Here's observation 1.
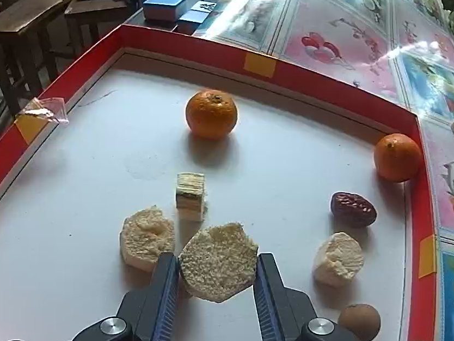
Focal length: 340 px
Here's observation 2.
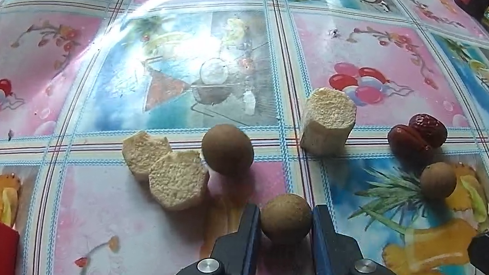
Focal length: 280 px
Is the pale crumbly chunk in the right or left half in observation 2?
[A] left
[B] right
B
